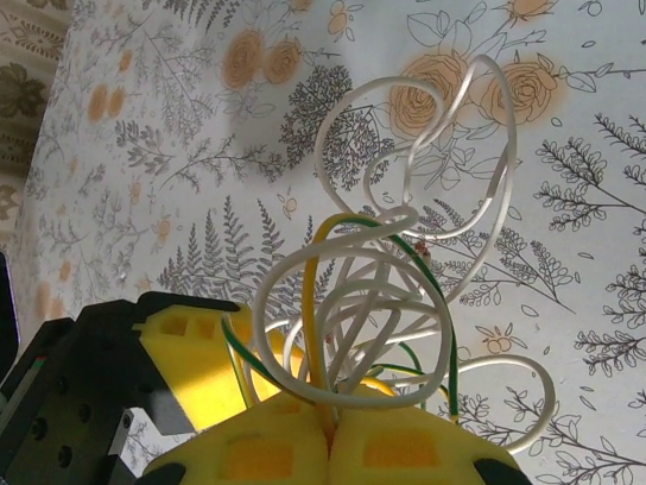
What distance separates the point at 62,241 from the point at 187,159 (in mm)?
207

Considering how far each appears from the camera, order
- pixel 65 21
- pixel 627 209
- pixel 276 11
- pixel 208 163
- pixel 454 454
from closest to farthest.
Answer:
pixel 454 454, pixel 627 209, pixel 276 11, pixel 208 163, pixel 65 21

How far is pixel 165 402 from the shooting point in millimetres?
183

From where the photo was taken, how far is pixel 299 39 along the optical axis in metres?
0.268

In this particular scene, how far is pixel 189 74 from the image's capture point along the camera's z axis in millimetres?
340

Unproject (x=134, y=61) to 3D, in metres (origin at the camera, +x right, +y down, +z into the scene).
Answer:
(-0.166, -0.159, 0.402)

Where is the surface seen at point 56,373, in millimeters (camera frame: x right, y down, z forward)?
(-85, 42, 148)

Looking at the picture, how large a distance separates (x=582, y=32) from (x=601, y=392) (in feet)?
0.420

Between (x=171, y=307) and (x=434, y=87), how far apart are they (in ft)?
0.472

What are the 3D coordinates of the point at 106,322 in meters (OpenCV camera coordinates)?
(-0.079, 0.029, 0.169)

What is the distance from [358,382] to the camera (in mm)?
90

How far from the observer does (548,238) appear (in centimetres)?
16.7

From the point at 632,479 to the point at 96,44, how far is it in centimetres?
53.3

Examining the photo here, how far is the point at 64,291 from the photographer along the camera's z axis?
0.428 m

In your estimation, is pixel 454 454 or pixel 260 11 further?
pixel 260 11

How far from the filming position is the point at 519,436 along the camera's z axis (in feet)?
0.540

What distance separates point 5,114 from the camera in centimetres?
57.1

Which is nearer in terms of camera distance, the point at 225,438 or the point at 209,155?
the point at 225,438

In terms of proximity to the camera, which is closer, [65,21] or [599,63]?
[599,63]

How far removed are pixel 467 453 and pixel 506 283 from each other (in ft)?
0.397

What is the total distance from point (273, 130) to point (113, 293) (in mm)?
198

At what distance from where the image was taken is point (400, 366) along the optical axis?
0.632 feet

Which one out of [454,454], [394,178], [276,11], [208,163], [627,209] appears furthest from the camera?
[208,163]
